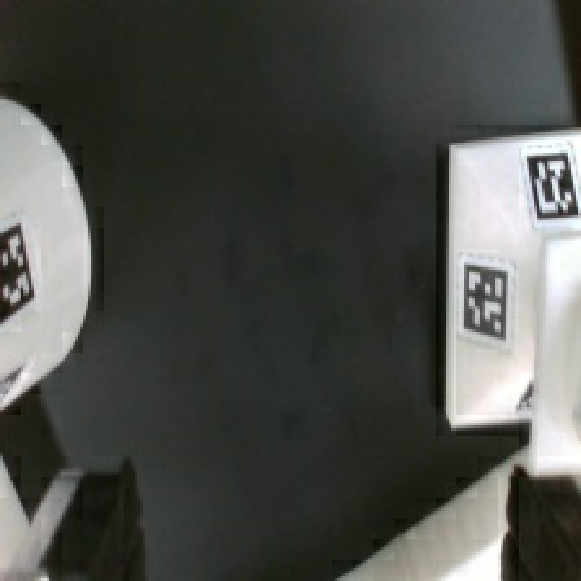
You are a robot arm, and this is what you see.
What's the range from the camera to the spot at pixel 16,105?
roughly 208 millimeters

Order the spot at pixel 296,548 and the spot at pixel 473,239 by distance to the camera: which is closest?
the spot at pixel 473,239

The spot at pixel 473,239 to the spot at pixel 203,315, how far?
roughly 145 millimeters

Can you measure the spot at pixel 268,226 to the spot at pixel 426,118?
roughly 88 millimeters

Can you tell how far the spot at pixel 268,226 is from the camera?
roughly 220 millimeters

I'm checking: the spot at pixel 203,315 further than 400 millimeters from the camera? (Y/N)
N

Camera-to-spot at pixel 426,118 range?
roughly 211 millimeters

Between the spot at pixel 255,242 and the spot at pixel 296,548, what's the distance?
roughly 110 millimeters

